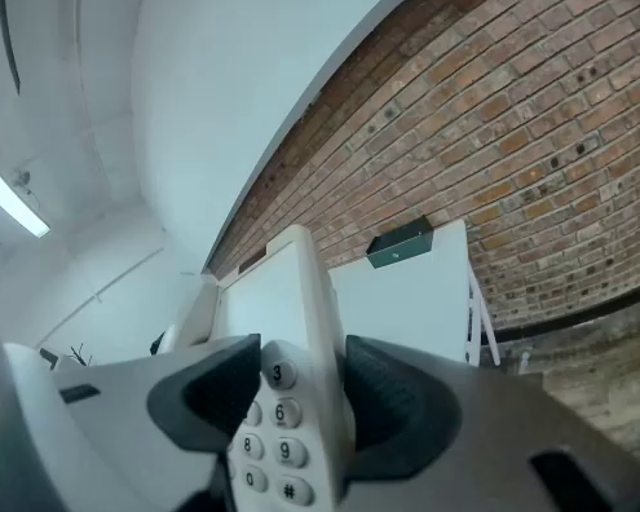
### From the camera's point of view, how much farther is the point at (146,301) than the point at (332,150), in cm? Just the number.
155.2

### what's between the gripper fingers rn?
A white phone handset with a number keypad is between the fingers.

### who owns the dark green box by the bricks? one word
Unknown

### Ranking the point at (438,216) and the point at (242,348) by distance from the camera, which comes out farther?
point at (438,216)

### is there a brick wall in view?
Yes, there's a brick wall in the background.

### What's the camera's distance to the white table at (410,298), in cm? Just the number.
55.2

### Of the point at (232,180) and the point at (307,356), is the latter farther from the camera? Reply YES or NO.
NO

